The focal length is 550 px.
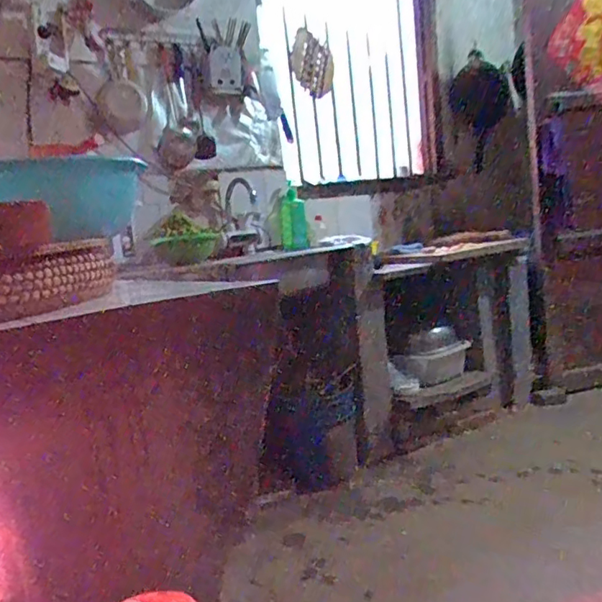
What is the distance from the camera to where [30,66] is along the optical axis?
58.28 inches

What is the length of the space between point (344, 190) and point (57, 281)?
1514 mm

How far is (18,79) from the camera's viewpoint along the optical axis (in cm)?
147.6

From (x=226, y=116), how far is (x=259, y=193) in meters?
0.270

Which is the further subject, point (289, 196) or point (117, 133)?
point (289, 196)

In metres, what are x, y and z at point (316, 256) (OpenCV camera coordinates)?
(0.043, -0.134, 1.670)

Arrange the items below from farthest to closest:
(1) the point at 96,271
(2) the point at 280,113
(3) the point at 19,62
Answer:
1. (2) the point at 280,113
2. (3) the point at 19,62
3. (1) the point at 96,271

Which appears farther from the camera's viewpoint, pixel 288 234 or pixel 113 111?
pixel 288 234

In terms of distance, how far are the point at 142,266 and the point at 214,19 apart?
0.771 metres

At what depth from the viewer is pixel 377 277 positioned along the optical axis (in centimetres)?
175.6

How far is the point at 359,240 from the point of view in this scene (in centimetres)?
172.8

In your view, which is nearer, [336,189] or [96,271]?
[96,271]

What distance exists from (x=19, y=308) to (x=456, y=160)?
1.503m

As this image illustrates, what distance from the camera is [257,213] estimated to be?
180.4cm

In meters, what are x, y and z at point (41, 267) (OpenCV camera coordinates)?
(-0.295, -0.038, 0.604)

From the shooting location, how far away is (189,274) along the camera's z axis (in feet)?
4.806

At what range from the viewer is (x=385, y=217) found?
212.8 cm

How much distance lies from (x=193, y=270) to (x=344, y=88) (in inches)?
34.76

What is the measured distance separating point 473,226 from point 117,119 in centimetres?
146.8

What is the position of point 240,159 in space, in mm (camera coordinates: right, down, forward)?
(-201, -469, 1817)

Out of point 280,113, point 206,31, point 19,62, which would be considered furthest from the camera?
point 280,113

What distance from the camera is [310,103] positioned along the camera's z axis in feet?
6.411

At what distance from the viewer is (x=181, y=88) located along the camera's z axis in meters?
1.673
